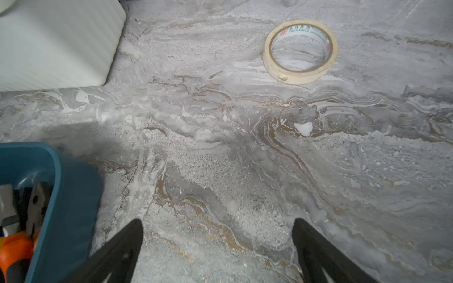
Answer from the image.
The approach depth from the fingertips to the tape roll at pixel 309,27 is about 22.2 cm.
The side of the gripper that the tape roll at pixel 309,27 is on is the right.
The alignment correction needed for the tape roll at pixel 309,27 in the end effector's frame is 13.3 cm to the right and 12.1 cm up.
